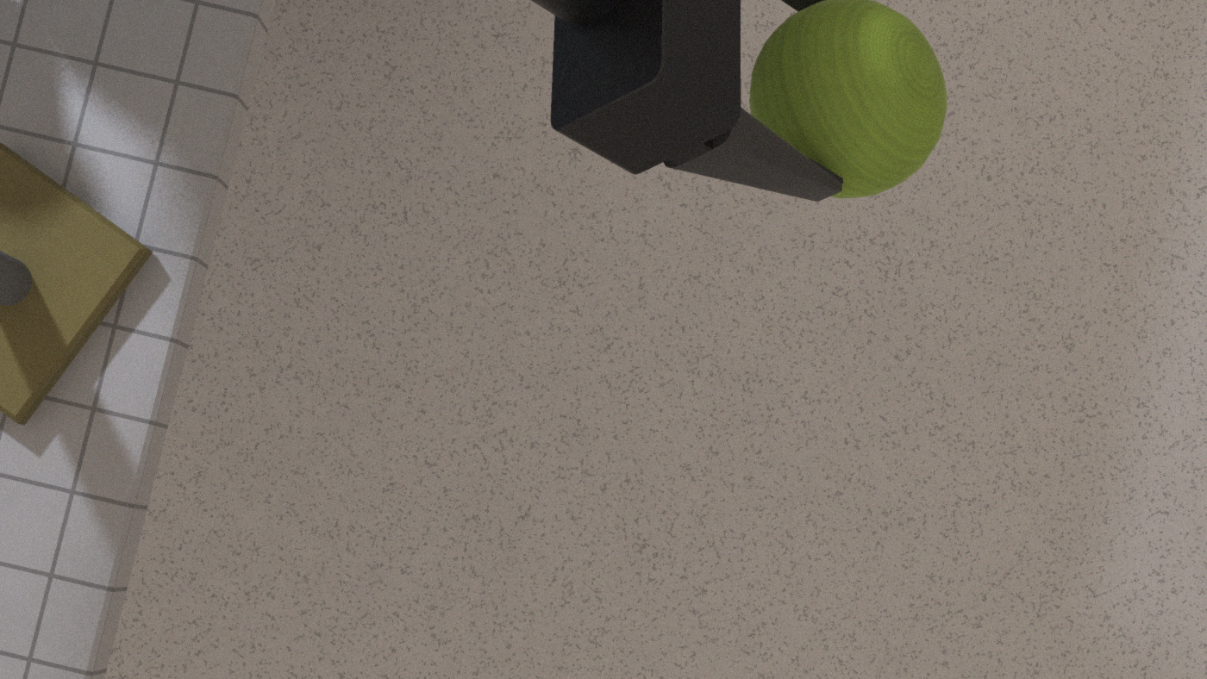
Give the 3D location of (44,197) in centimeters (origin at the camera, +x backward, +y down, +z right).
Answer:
(-87.6, -5.4, -21.1)

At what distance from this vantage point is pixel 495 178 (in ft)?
5.372

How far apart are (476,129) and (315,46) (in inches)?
5.09

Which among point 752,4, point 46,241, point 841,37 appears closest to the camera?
point 841,37

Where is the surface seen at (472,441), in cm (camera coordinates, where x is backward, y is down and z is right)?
(-162.0, 7.1, -9.2)

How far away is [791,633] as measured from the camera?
1609 mm

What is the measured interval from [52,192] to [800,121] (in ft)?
0.965

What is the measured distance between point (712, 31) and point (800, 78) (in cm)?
6.3

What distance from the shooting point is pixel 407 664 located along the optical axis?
1606 mm

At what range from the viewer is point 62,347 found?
0.871 metres

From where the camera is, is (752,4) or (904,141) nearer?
(904,141)

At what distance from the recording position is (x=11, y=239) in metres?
0.875

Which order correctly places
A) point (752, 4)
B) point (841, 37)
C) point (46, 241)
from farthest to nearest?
point (752, 4)
point (46, 241)
point (841, 37)

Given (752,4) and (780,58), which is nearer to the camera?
(780,58)

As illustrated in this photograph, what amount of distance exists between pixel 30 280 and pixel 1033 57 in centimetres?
95.0

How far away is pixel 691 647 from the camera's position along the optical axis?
5.275 ft

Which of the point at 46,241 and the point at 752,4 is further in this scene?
the point at 752,4

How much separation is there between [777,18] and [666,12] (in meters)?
0.964

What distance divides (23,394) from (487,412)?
76.6cm

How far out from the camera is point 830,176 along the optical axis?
770 millimetres

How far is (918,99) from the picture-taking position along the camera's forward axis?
2.528ft

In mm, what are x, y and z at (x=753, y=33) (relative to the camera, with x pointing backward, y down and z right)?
(-1647, -218, 106)

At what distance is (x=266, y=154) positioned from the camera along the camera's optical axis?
1639 mm
